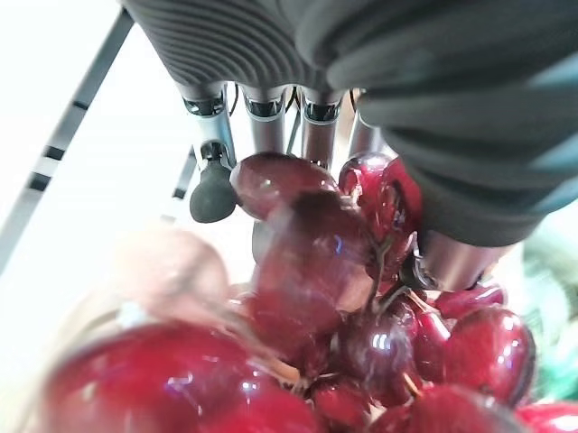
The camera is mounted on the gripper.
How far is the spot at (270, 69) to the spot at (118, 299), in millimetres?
I'd say 157 mm.
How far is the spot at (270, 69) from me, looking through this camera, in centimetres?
About 7.1 cm from the camera.
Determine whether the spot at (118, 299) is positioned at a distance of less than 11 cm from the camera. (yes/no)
no
